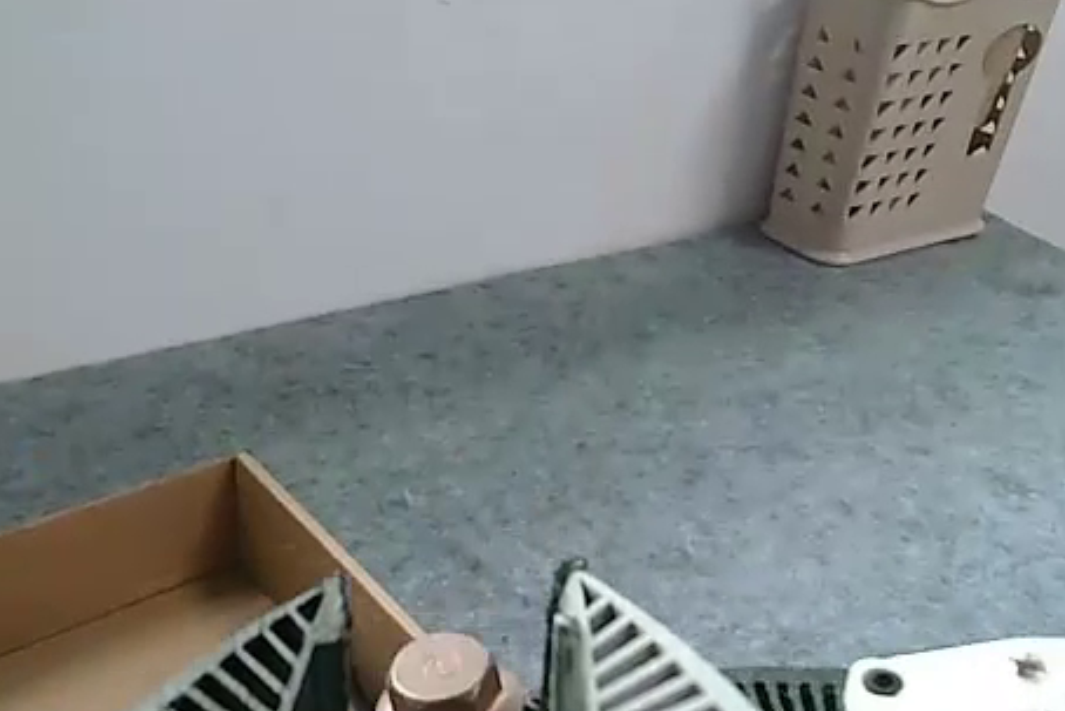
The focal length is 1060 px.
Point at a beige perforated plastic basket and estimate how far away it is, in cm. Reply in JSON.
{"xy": [890, 144], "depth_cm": 60.6}
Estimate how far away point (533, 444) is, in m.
0.479
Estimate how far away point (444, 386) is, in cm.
51.8
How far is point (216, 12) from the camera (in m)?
0.462
